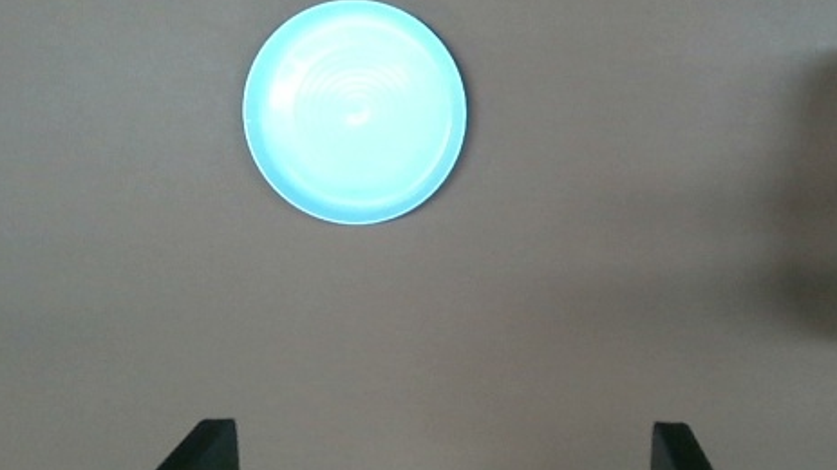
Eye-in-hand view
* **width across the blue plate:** 187 millimetres
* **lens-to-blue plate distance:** 593 millimetres
